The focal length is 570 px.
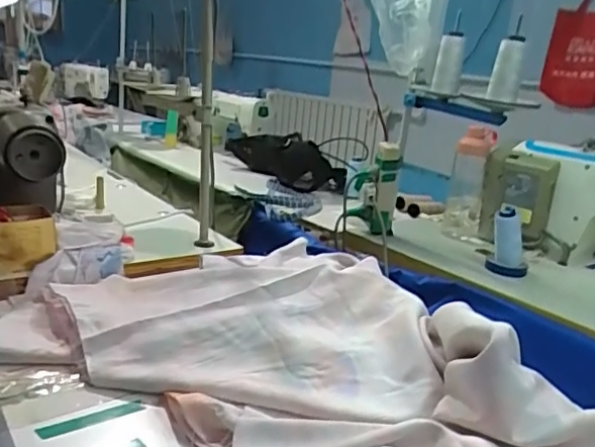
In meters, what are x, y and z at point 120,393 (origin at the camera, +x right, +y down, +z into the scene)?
(-0.186, 0.179, 0.597)

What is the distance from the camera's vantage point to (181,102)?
104.0 cm

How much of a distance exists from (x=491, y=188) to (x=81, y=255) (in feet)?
2.835

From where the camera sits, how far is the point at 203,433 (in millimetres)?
532

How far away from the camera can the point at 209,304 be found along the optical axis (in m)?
0.731

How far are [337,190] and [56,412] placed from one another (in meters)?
1.236

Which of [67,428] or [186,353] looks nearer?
[67,428]

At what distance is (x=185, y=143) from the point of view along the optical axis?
2.393 m

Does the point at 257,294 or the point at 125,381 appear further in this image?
the point at 257,294

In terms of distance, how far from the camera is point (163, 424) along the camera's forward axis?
56.6cm

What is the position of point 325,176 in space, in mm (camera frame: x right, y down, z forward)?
(82, -137, 1651)

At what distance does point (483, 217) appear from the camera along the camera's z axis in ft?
4.293

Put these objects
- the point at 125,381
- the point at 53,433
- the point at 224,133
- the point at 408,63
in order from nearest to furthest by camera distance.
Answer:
the point at 53,433 < the point at 125,381 < the point at 408,63 < the point at 224,133

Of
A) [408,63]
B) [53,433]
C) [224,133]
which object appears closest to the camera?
[53,433]

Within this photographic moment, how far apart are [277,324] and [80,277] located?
346 millimetres

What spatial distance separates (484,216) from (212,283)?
2.510 ft

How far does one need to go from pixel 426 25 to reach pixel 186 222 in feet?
1.998

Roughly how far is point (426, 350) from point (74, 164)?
55.85 inches

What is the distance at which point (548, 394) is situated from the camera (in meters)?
0.618

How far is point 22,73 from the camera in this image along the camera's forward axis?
2.239 meters

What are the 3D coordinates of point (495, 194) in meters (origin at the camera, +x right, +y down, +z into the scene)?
(0.441, -0.064, 1.265)

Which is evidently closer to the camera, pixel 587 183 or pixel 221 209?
pixel 587 183

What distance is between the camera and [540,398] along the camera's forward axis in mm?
617
